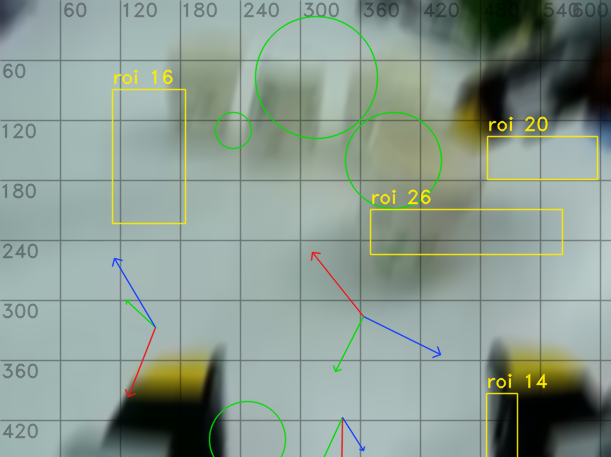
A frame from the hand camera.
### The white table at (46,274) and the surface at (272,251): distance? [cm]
Best guess: 16.2 cm.

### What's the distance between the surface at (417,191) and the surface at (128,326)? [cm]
roughly 18.2 cm

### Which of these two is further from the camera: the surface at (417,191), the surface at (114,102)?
The surface at (114,102).

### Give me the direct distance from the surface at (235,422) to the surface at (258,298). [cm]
8.1 cm

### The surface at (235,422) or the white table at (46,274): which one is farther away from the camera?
That would be the white table at (46,274).

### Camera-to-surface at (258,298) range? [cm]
About 22.7 cm.

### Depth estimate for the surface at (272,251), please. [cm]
Its depth is about 25.5 cm.

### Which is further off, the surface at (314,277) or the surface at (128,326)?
That would be the surface at (314,277).

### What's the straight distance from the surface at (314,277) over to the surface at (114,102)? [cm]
30.3 cm

